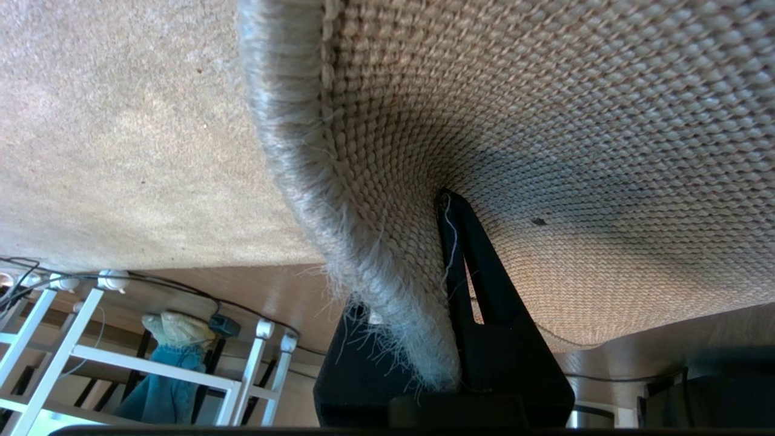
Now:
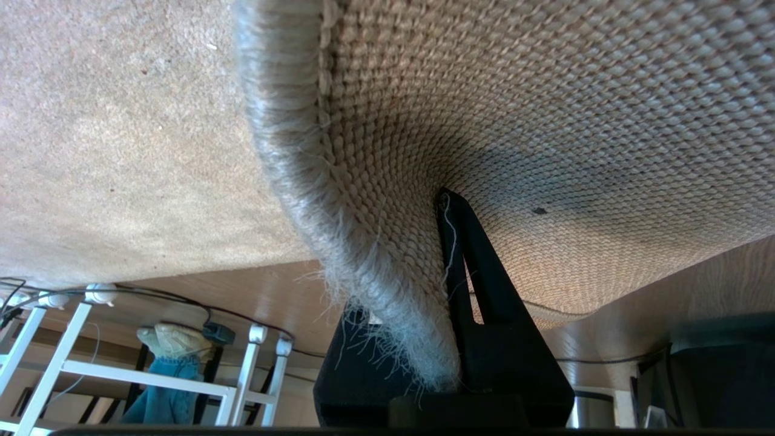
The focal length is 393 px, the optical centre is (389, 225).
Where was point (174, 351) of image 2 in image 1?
[178, 340]
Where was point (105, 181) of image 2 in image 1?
[137, 173]
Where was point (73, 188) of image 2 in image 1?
[104, 177]
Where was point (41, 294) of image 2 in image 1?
[53, 276]
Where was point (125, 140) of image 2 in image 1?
[166, 135]
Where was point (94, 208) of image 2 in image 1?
[121, 198]
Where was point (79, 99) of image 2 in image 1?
[127, 93]
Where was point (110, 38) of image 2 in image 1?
[171, 36]
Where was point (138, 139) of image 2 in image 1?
[179, 135]
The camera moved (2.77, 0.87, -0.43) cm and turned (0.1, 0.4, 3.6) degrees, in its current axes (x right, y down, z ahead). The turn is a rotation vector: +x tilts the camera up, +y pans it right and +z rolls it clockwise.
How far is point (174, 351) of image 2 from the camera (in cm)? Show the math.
Same point in image 1: (178, 340)
Lens distortion: small
Corrected for the turn = (178, 340) rotated by (-0.1, -0.4, -3.6) degrees = (182, 354)
Parallax in x = 182 - 174 = 8 px, too small to triangulate
Depth ≈ 112.7 cm
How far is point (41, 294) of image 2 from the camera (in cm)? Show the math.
Same point in image 1: (53, 276)
Lens distortion: too large to triangulate
Depth ≈ 82.7 cm
